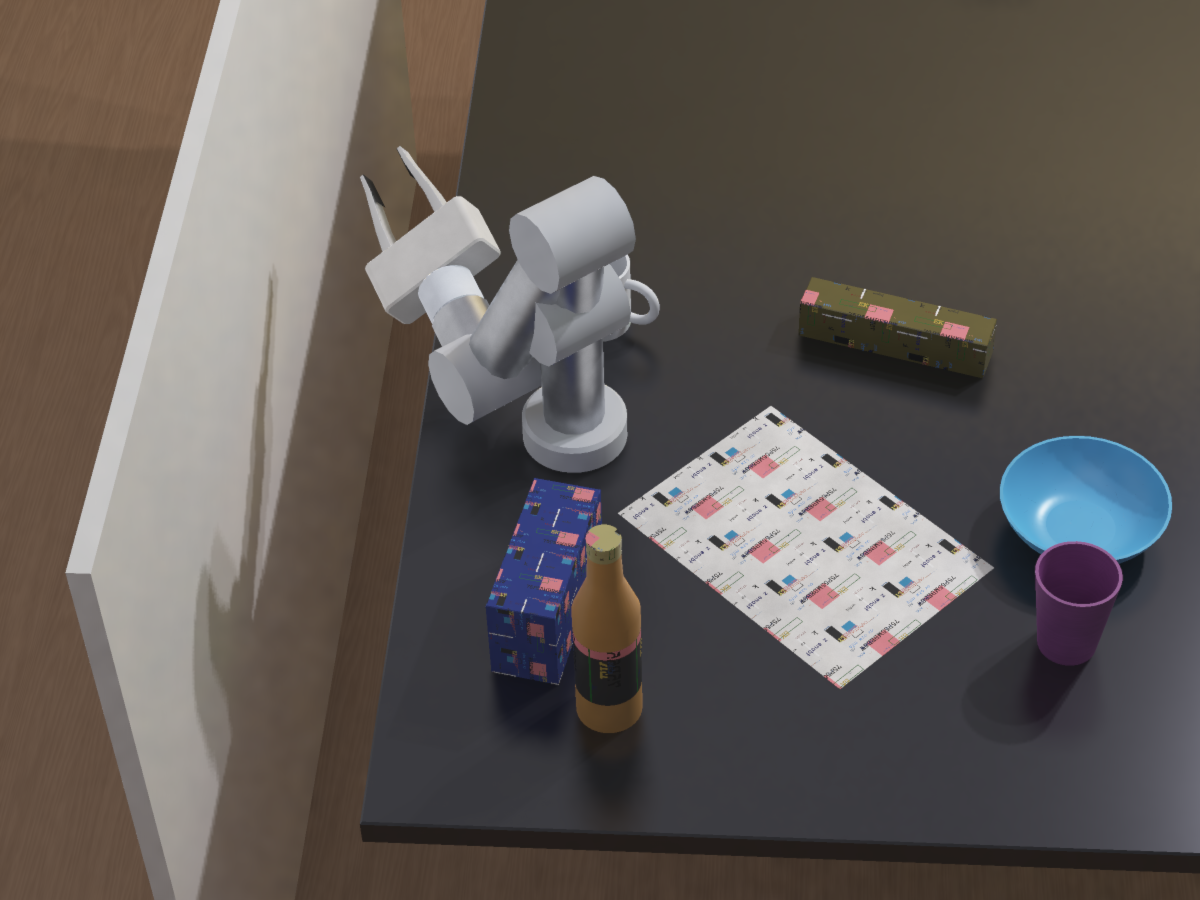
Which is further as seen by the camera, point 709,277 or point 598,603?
point 709,277

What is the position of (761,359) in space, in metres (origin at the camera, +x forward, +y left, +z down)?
(2.598, -0.165, -0.093)

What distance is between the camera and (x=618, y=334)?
262.3 centimetres

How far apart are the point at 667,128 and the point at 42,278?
1.196 metres

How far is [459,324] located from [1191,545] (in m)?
0.734

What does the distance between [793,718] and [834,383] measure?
0.428 metres

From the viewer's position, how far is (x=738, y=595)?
238.3 cm

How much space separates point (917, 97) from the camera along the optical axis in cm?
288.3

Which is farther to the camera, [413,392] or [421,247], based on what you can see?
[413,392]

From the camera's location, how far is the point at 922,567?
240.1 centimetres

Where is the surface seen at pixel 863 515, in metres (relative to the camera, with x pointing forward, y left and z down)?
(2.448, -0.254, 0.063)

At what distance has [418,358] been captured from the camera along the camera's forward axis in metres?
3.526

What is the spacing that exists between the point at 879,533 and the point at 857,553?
34mm

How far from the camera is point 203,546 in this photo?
2.378 m

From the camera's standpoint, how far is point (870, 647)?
2336 mm

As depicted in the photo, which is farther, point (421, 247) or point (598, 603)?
point (421, 247)

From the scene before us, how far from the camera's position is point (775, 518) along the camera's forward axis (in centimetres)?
244.8
